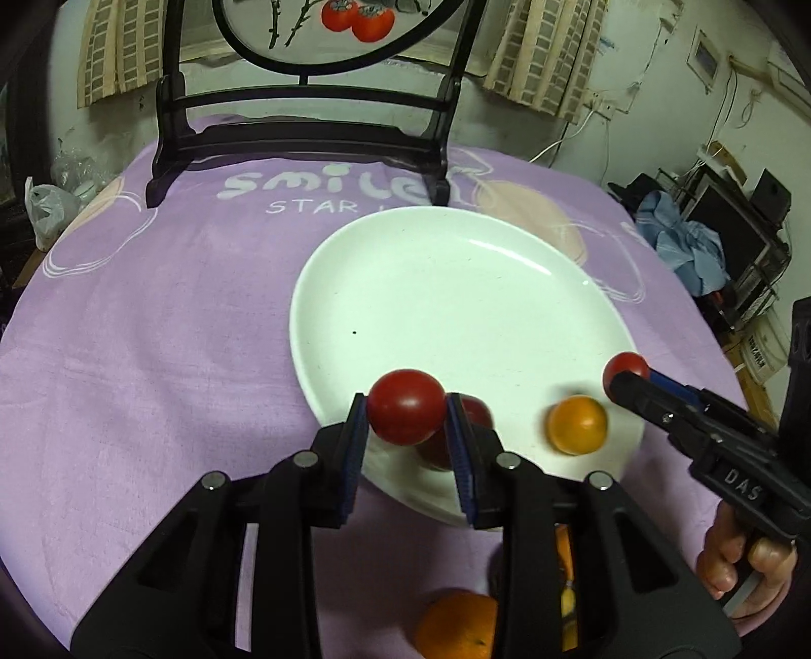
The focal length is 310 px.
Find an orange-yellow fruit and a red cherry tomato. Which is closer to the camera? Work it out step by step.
Orange-yellow fruit: at (578, 419), depth ≈ 14.6 cm
Red cherry tomato: at (406, 401), depth ≈ 10.4 cm
Compare the depths: 10.4 < 14.6
Closer: red cherry tomato
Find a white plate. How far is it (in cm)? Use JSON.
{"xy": [457, 296], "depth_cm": 23.6}
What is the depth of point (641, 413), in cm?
11.5
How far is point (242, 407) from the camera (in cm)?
15.0
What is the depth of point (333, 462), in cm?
7.9
